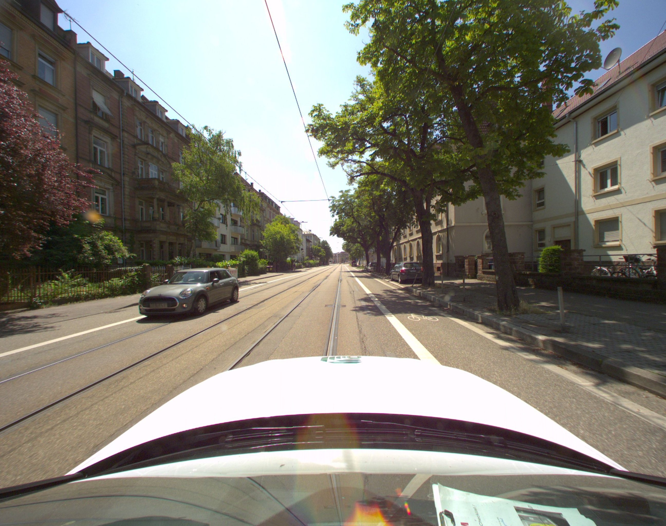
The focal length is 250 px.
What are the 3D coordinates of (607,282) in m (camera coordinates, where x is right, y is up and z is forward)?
(8.92, -0.69, 8.25)

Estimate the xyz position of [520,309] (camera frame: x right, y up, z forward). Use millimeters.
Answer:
(4763, -1226, 6477)

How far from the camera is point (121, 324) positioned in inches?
271

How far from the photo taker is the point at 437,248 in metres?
22.9

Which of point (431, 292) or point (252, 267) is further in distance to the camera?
point (252, 267)

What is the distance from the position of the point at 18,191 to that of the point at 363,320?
11.0 meters

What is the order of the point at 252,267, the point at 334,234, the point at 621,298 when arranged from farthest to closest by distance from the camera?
the point at 334,234 > the point at 252,267 > the point at 621,298

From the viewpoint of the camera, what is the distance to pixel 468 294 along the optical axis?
997 centimetres

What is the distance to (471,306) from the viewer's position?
25.1ft

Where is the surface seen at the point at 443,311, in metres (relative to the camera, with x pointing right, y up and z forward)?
(3.26, -1.52, 7.68)

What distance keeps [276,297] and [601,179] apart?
19.5 m

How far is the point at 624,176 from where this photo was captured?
42.4 feet

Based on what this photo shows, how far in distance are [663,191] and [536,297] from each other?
31.8 feet

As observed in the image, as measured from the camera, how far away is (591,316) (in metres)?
5.67

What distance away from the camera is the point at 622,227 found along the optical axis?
13084mm

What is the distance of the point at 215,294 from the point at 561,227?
69.5 feet

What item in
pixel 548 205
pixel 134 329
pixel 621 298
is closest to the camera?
pixel 134 329

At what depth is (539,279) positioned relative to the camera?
11.0 meters

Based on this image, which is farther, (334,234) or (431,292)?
(334,234)

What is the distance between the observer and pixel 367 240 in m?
44.7

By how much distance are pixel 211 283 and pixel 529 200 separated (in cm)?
2243

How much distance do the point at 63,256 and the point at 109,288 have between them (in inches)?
142

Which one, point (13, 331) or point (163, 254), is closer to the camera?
point (13, 331)
